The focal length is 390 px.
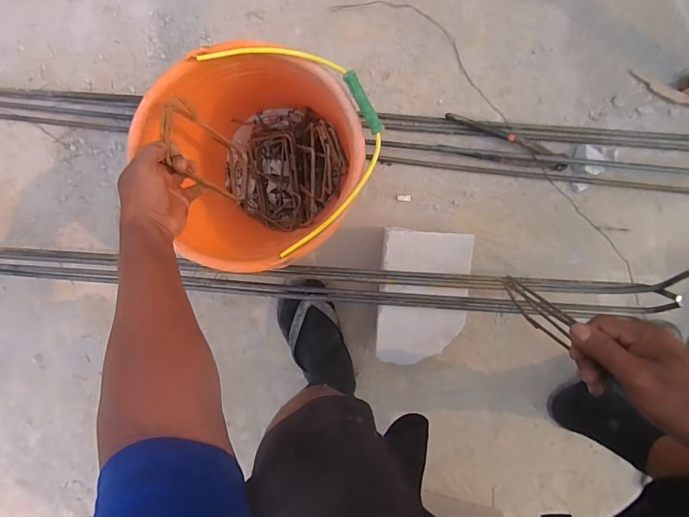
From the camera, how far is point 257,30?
740 millimetres

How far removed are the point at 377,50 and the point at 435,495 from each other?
2.798ft

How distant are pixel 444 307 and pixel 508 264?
0.183 meters

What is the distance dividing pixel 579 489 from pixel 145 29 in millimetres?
1226

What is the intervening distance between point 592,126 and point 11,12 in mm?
1129

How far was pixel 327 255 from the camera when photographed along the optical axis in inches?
30.07

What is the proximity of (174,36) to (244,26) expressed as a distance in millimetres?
138

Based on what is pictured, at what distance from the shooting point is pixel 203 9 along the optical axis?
0.747 meters

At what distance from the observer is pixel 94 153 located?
0.766 meters

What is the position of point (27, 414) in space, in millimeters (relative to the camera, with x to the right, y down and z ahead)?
(-678, 333, 835)

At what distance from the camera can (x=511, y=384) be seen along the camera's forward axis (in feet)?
2.462

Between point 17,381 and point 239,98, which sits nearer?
point 239,98

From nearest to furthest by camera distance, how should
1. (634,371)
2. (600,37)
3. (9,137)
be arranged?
(634,371) < (600,37) < (9,137)

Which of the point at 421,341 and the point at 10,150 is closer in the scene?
the point at 421,341

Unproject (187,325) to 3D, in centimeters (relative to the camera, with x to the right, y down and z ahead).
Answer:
(-15.1, 6.4, 37.4)

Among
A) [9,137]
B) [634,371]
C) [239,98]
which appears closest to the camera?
[634,371]

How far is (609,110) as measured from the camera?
2.316ft

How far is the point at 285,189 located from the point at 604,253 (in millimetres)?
594

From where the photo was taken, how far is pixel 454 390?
76.1cm

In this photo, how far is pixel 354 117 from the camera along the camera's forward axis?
0.489m

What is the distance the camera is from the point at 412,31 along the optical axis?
716 millimetres

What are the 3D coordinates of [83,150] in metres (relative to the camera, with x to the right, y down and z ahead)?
(-0.514, -0.213, 0.771)

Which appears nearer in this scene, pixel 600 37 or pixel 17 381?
pixel 600 37
